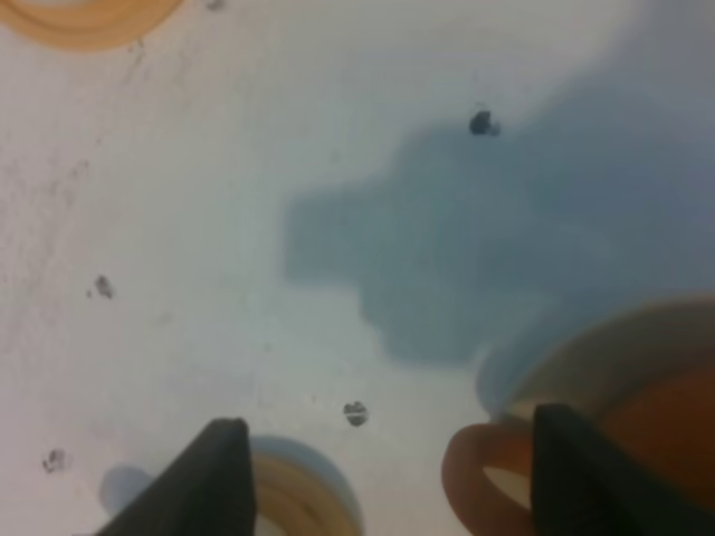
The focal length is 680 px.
Q: Please tell me the depth of point (310, 178) as seen from the camera. Measure in centimetres.
A: 18.2
Q: Under 30 cm from the camera, point (95, 257)?
A: yes
Q: what is distance of point (346, 329) to the camera
Measure in centimetres.
A: 18.4
